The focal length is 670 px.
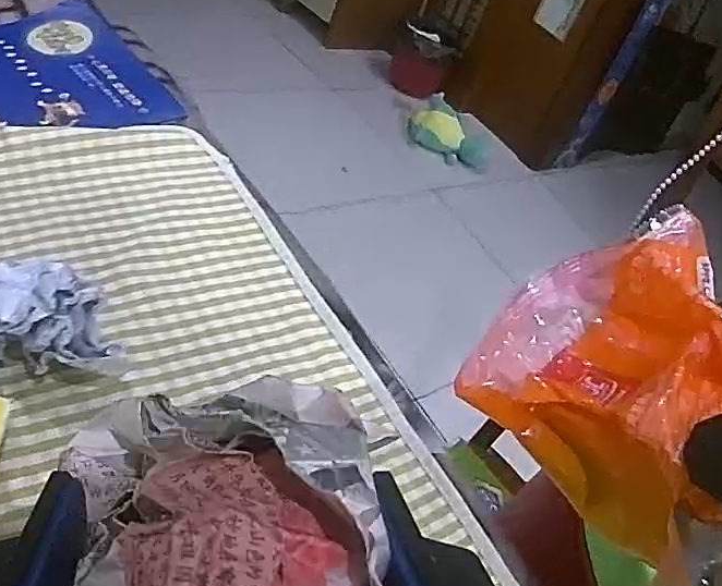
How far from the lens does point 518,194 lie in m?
2.220

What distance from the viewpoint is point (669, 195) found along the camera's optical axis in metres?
0.640

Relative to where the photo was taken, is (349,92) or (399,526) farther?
(349,92)

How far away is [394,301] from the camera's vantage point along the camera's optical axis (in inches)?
63.10

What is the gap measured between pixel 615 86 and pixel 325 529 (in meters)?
2.563

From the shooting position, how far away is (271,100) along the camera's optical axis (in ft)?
6.749

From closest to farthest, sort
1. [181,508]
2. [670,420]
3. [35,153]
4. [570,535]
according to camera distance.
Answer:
[181,508]
[670,420]
[570,535]
[35,153]

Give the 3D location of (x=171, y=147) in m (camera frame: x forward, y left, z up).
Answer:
(0.443, 0.128, 0.102)

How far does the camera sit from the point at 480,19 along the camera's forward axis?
7.718ft

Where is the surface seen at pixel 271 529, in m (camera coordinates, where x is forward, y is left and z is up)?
(0.086, 0.011, -0.032)

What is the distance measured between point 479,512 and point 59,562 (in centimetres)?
28.8

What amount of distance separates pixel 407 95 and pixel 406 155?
434mm

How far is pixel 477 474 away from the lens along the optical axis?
24.30 inches

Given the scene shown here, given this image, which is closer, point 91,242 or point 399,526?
point 399,526

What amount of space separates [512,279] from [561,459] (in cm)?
172.6

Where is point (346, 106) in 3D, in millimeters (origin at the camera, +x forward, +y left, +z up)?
(2207, 35, 628)

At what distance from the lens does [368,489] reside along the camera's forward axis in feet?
0.321

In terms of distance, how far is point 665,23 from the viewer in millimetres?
2272

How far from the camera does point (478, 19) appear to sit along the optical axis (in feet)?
7.751

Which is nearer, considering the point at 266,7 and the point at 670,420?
the point at 670,420

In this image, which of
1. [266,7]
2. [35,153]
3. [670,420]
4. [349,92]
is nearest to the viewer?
[670,420]

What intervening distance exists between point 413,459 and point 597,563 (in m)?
0.113

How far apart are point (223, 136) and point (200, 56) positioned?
49.5 cm
